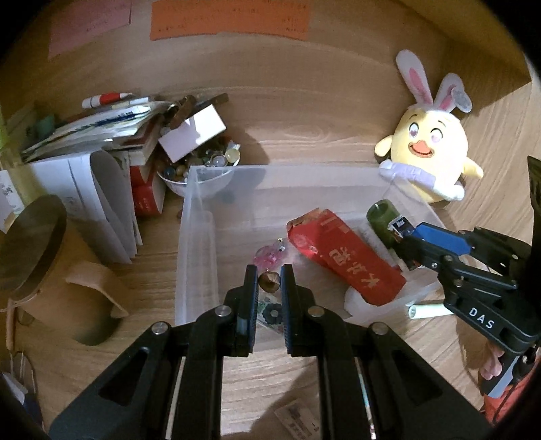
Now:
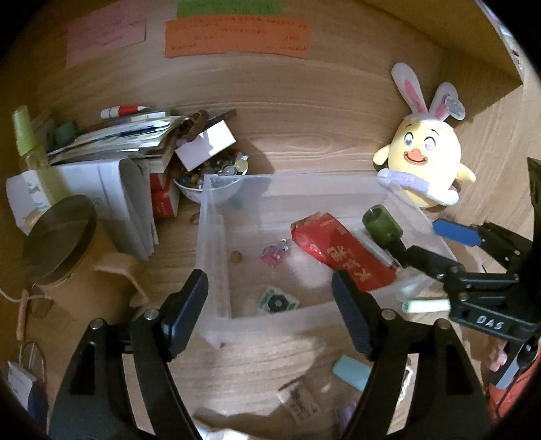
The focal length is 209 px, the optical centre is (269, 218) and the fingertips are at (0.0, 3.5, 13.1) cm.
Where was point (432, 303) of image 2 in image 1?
[438, 306]
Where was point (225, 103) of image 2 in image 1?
[215, 88]
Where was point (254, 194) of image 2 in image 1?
[247, 187]
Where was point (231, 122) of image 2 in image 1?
[222, 107]
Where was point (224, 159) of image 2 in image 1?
[214, 149]
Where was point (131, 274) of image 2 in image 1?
[102, 287]
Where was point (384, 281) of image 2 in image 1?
[394, 287]
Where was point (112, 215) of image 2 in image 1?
[87, 216]
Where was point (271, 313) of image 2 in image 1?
[266, 324]
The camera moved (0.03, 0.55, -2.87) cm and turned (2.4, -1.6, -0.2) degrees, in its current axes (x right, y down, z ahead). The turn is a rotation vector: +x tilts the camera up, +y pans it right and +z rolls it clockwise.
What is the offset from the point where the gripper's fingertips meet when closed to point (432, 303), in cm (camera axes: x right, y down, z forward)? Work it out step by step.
Match in image 1: (438, 306)
Lens distortion: too large to triangulate
Estimated depth ≈ 18.4 cm
Right of the camera ≈ 20.3 cm
Down from the camera ≈ 10.5 cm
Offset = (right, down, depth) − fingertips = (20.3, 10.5, 18.4) − (0.0, 3.5, 13.1) = (20.3, 7.0, 5.3) cm
Between the fingers? no
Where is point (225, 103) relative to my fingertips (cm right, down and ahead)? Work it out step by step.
Match in image 1: (215, 88)
Lens distortion: too large to triangulate
Estimated depth ≈ 27.3 cm
Right of the camera ≈ -6.7 cm
Down from the camera ≈ -17.2 cm
Offset = (right, down, depth) − fingertips = (-6.7, -17.2, 27.3) − (0.0, 3.5, 13.1) = (-6.7, -20.7, 14.2) cm
Between the fingers? no
